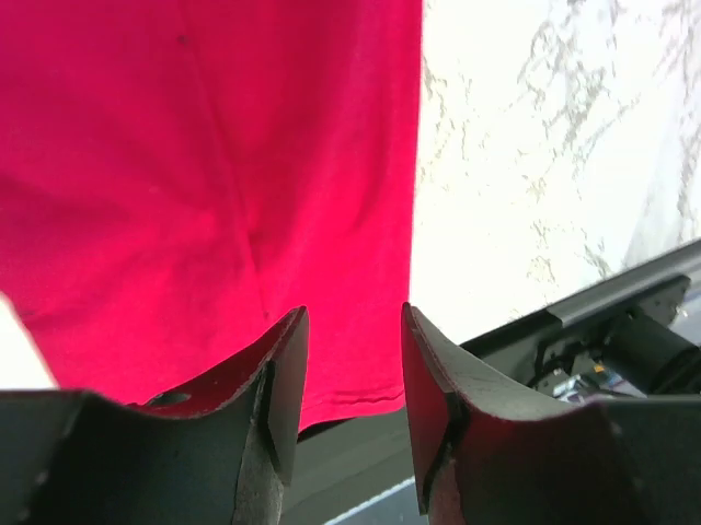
<question>Gripper needs to go left or right to reach the red cloth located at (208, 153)?</question>
<answer>left</answer>
<question>Quick check: fingertips to the red cloth, along the approach axis, how far?</question>
<answer>6.9 cm</answer>
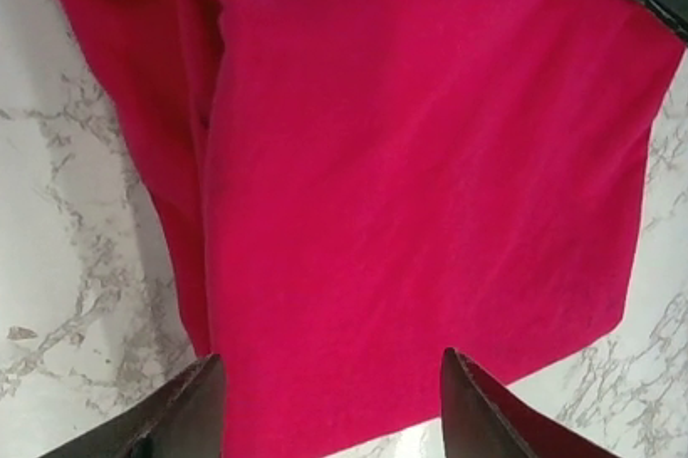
<question>Gripper needs to go left or right to reach the red cloth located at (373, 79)?</question>
<answer>right</answer>
<question>Quick check: fingertips to the red cloth, along the approach axis, how far?</question>
<answer>8.9 cm</answer>
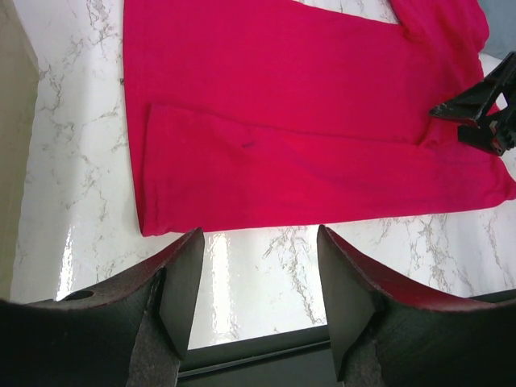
<question>Gripper needs to go left or right to reach the red cloth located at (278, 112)?</question>
<answer>right</answer>
<question>Quick check: fingertips to the red cloth, along the approach axis, how far?</question>
<answer>25.5 cm</answer>
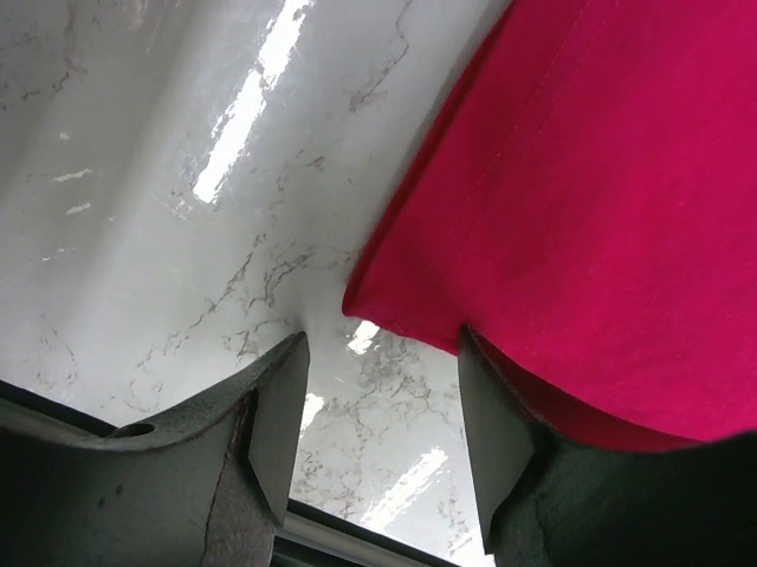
<question>Gripper needs to go left or right to reach the red cloth located at (571, 217)?</question>
<answer>right</answer>
<question>Quick check: fingertips to the red cloth located at (571, 217), along the approach axis, how far?</question>
<answer>2.1 cm</answer>
